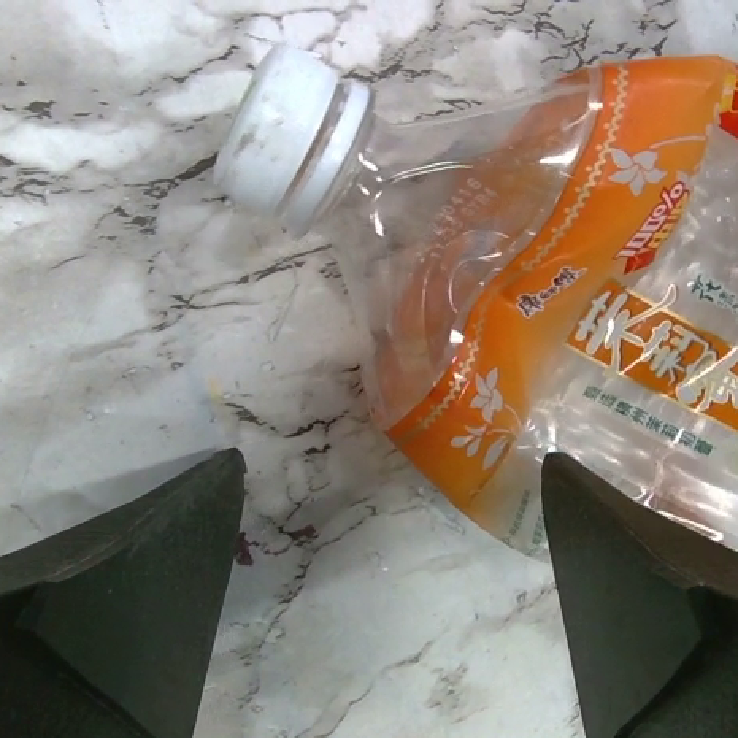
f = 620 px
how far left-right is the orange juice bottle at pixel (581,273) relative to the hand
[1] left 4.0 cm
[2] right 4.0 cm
[2] right 4.0 cm
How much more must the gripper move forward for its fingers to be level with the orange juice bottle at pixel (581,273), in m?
0.017 m
